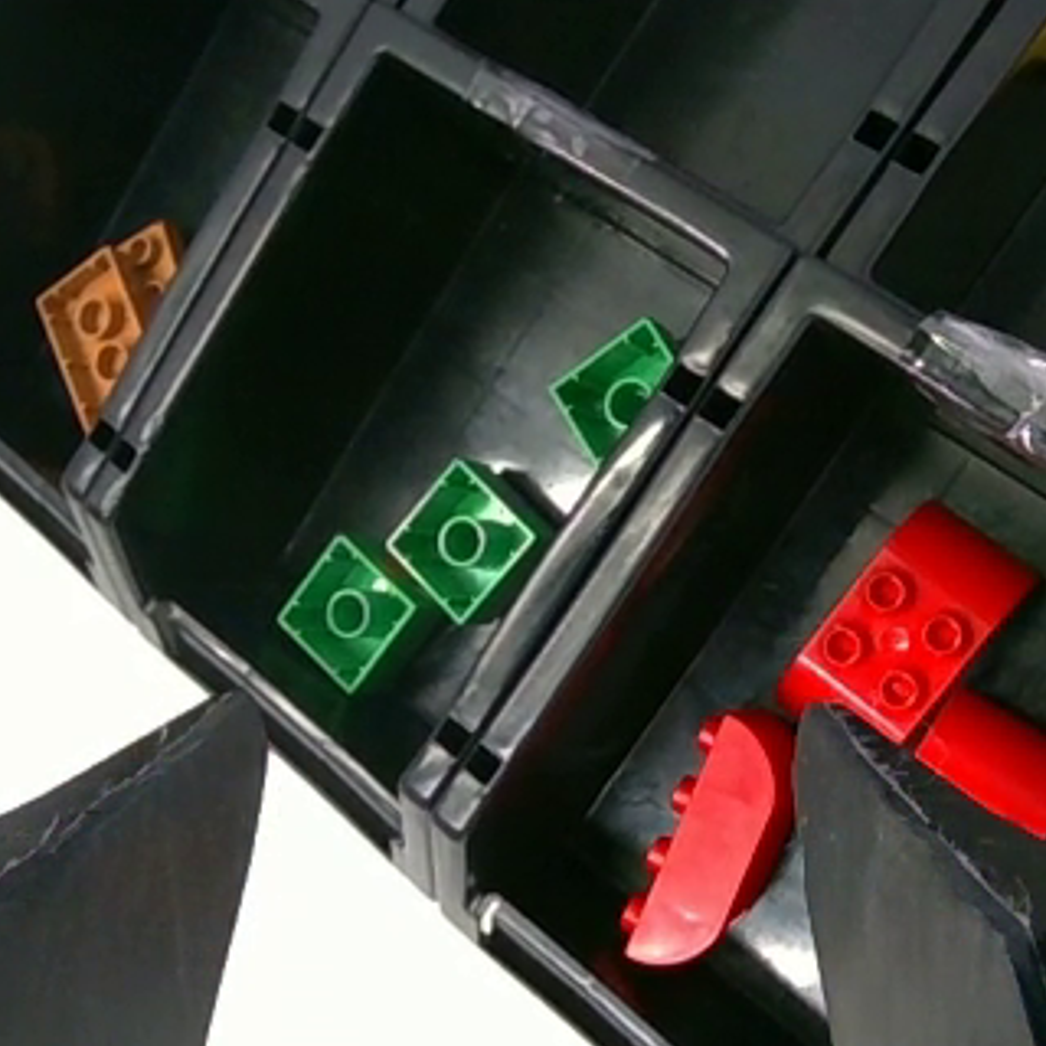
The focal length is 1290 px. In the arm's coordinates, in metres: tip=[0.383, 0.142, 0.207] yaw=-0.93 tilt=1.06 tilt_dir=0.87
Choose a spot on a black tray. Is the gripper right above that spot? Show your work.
Black tray: at (616, 518)
Where the gripper would land: (845, 740)
Gap right in the image ≈ -0.029 m
Gap up in the image ≈ 0.044 m
Image right, in the arm's axes = (cos(yaw), sin(yaw)) = (cos(-0.93), sin(-0.93)) = (0.598, -0.802)
Image up, in the arm's axes = (-sin(yaw), cos(yaw)) = (0.802, 0.598)
Move = gap right × image right + gap up × image up = -0.029 × (0.598, -0.802) + 0.044 × (0.802, 0.598) = (0.018, 0.050) m
New position = tip + move = (0.383, 0.142) + (0.018, 0.050) = (0.401, 0.192) m
Distance to move = √(0.018² + 0.050²) = 0.053 m
Lined up (within 0.02 m)? 0.053 ≥ 0.02, so no
